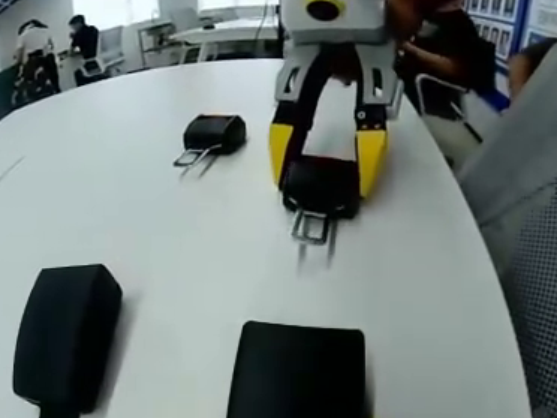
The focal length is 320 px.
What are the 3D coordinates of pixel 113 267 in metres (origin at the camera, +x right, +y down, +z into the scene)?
(-0.104, 0.032, 0.176)

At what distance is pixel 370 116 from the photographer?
0.215 metres

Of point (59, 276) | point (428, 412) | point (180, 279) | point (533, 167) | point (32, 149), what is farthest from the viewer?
point (32, 149)

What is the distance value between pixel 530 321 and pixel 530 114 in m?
0.170

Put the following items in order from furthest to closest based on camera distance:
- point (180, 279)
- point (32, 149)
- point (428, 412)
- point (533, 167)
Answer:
point (32, 149), point (533, 167), point (180, 279), point (428, 412)

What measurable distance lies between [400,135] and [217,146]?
19.1 cm

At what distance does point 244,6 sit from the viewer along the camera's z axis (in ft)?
11.184

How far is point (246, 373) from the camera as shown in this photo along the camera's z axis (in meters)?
0.097

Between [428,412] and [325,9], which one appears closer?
[428,412]

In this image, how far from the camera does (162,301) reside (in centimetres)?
15.7

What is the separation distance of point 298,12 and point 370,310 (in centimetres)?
21.3

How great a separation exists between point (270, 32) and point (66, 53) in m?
2.750

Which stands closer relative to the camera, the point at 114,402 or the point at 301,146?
the point at 114,402

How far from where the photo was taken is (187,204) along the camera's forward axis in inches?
8.79

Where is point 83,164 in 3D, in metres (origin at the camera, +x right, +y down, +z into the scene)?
(-0.205, -0.058, 0.290)

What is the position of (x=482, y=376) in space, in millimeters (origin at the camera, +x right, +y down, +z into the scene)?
(105, 79, 118)

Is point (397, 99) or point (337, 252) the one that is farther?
point (397, 99)

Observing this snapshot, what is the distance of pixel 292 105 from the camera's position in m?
0.237

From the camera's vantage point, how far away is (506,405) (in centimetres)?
10.4

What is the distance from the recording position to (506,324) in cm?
14.1

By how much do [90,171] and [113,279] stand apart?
0.176 m

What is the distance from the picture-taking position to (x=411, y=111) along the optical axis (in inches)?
15.36

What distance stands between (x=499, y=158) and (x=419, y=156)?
0.261ft
